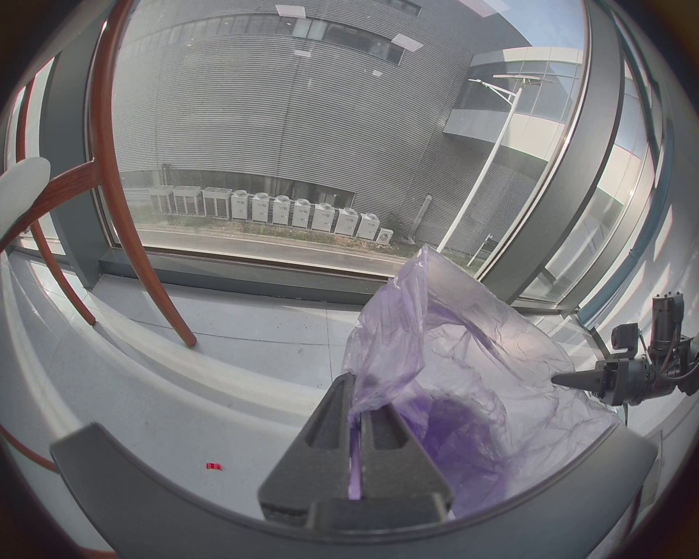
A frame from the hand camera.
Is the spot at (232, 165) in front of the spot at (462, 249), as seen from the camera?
Yes

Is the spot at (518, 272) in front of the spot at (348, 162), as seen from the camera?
No

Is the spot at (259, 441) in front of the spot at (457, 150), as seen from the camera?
Yes

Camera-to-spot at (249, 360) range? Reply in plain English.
Looks like 36.1cm.

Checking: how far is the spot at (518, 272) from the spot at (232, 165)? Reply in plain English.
Approximately 90.8cm.

